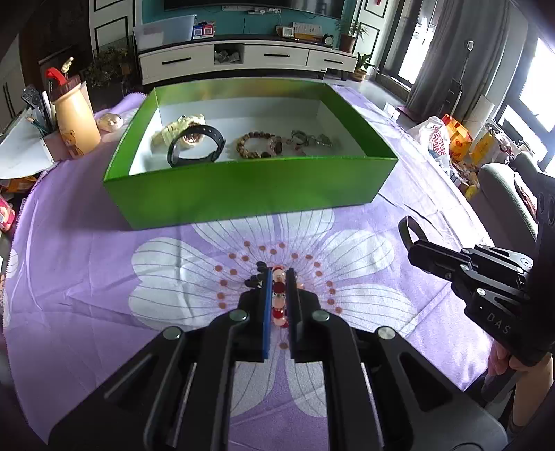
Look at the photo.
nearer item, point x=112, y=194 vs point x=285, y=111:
Point x=112, y=194
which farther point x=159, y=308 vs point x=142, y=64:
Point x=142, y=64
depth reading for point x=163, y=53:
106.0 cm
